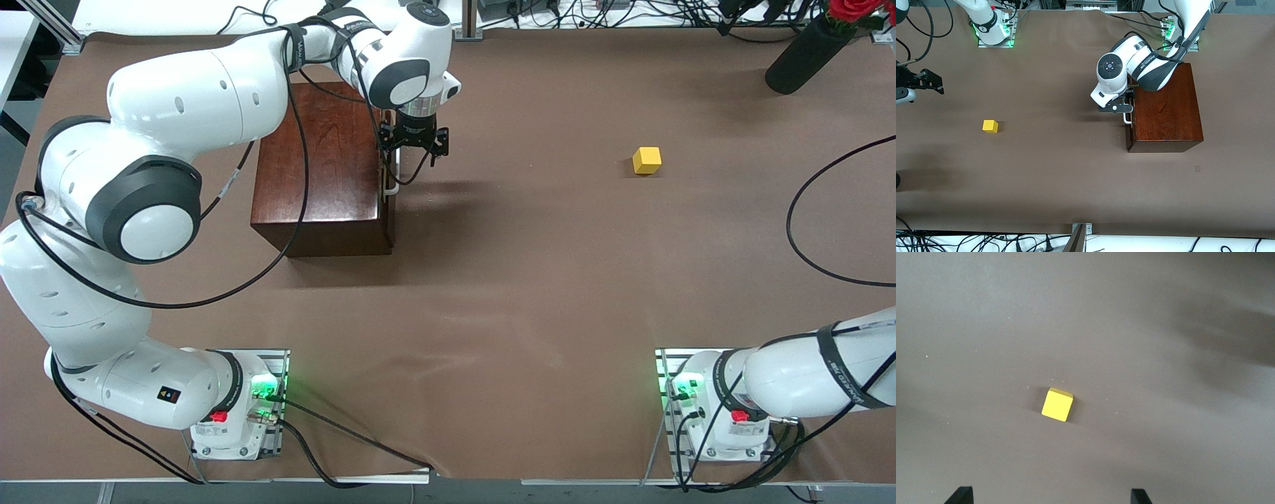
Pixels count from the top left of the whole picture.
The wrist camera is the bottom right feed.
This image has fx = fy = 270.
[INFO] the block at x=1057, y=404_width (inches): 2.1
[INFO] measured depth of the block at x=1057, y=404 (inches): 20.2
